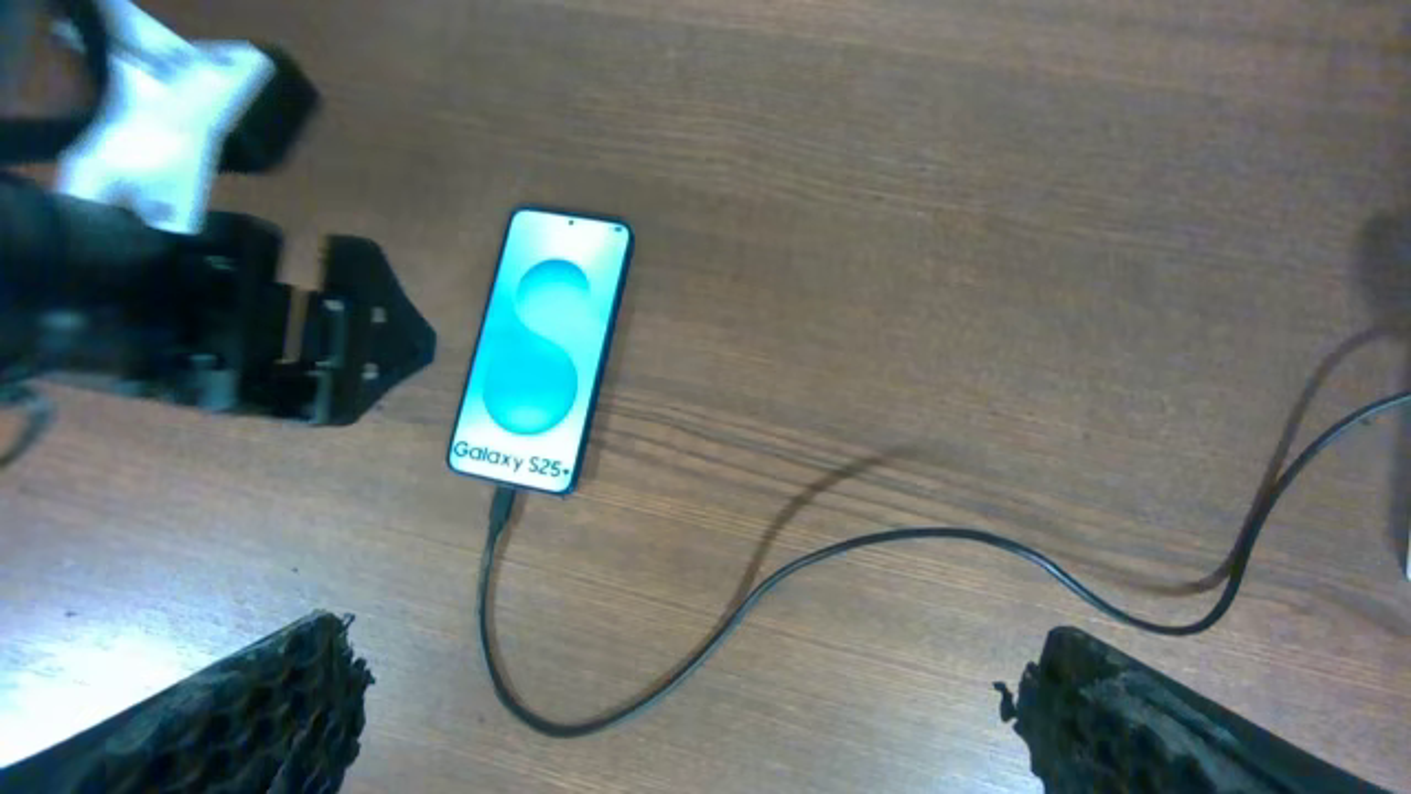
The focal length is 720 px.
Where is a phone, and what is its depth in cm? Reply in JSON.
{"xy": [565, 252], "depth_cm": 41.3}
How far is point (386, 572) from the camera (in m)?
0.397
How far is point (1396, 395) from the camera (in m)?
0.362
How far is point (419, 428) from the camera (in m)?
0.411
